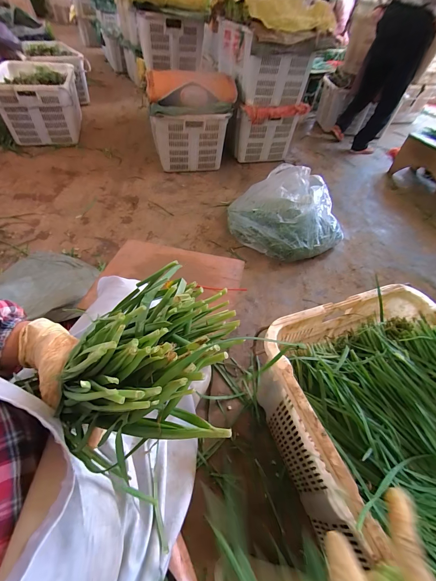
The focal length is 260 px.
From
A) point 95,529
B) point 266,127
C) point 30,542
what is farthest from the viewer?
point 266,127

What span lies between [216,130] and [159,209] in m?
0.549

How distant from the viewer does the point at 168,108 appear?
1.333 meters

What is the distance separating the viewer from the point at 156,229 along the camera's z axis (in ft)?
4.213

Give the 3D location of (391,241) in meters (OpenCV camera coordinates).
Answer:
(0.897, -0.253, 1.352)

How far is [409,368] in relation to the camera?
586mm

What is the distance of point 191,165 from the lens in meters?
1.610

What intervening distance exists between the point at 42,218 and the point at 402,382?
1.514 meters

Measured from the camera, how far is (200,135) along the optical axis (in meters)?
1.446

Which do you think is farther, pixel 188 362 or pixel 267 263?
pixel 267 263

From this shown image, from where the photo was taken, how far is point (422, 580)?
16.9 centimetres

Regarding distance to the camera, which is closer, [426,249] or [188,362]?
[188,362]

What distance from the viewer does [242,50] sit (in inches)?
52.10

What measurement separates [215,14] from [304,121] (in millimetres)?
919

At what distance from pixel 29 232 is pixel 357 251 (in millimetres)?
1532

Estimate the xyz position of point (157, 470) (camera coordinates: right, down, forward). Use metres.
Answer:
(-0.094, 0.280, 0.406)

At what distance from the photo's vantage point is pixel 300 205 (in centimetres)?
112.7

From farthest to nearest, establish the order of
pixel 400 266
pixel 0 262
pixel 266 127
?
pixel 266 127 > pixel 400 266 > pixel 0 262

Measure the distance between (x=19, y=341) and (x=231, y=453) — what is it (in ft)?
2.008

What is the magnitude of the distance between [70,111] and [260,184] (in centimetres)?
120.9

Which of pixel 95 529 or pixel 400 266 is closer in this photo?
pixel 95 529

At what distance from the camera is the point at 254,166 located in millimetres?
1724

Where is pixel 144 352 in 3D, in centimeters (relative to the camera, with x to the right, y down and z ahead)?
(-5.6, 4.7, 19.9)
